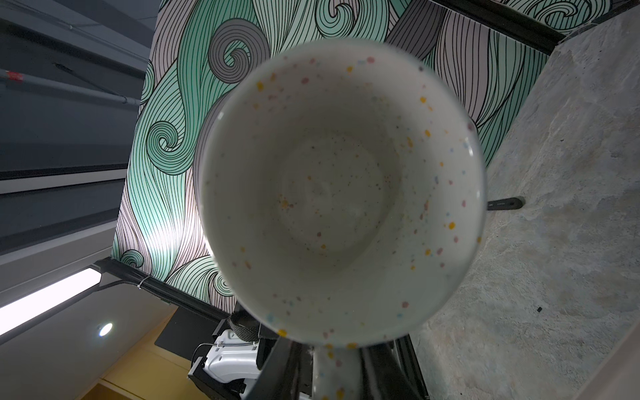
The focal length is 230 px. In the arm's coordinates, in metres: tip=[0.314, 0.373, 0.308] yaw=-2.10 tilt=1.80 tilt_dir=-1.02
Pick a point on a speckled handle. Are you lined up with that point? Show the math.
Speckled handle: at (325, 370)
Going straight down, the gripper lands: below the image
Offset right in the image ≈ -0.007 m
Offset up in the image ≈ -0.016 m, after correcting for the viewing angle (in raw pixels, the point is above the landing spot)
Image right, in the arm's axes = (cos(yaw), sin(yaw)) = (cos(-2.10), sin(-2.10)) = (-0.505, -0.863)
Image up, in the arm's axes = (-sin(yaw), cos(yaw)) = (0.863, -0.505)
Move = offset right × image right + offset up × image up = -0.007 × (-0.505, -0.863) + (-0.016) × (0.863, -0.505) = (-0.010, 0.014) m
New position = tip + move = (0.314, 0.373) + (-0.010, 0.014) = (0.304, 0.387) m
Length of the move = √((-0.010)² + 0.014²) = 0.017 m
Lined up (within 0.02 m)? 0.017 < 0.02, so yes
